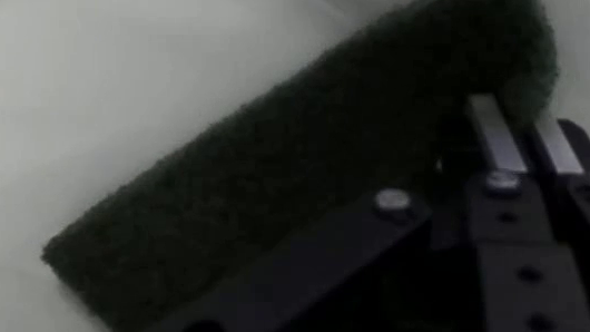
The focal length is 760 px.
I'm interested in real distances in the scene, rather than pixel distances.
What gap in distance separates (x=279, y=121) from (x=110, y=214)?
0.044m

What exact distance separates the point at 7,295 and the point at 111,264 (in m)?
0.028

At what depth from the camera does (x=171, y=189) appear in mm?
174

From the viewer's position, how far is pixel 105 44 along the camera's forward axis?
169 mm

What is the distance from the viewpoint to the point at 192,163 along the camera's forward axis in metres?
0.173

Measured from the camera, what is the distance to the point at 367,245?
114mm

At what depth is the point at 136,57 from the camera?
0.561 feet

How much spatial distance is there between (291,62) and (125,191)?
4.7 centimetres

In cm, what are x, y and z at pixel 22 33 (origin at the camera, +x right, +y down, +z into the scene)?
(-5.9, -2.9, 16.7)

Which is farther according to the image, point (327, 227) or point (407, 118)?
point (407, 118)

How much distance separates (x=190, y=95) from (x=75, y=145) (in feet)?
0.094

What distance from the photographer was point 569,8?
0.508ft

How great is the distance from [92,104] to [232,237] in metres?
0.044

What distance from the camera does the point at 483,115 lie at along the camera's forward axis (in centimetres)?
15.4

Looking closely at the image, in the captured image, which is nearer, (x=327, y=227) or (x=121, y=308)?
(x=327, y=227)

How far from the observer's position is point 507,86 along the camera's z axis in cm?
16.0

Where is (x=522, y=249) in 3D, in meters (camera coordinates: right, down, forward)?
(0.031, 0.011, 0.103)

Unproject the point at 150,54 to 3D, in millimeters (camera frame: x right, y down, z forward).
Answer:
(-32, -25, 171)

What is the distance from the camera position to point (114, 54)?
17.0 centimetres
